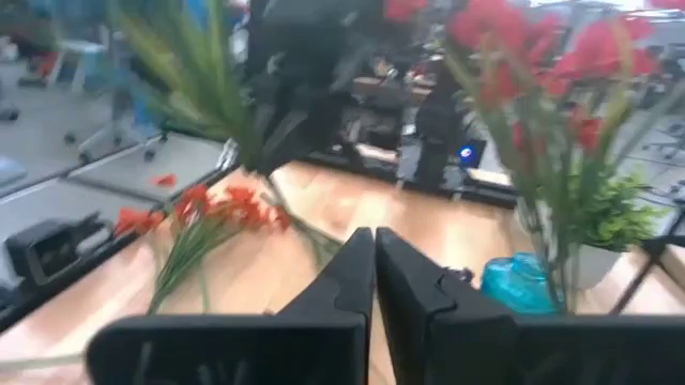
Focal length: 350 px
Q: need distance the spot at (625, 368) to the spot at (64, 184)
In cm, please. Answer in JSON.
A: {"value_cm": 247.8}
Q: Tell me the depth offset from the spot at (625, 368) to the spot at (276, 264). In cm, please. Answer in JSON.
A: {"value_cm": 37.1}
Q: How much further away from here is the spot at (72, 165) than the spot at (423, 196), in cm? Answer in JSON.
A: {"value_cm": 150.1}
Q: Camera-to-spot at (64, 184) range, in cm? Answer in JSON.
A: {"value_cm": 193.8}
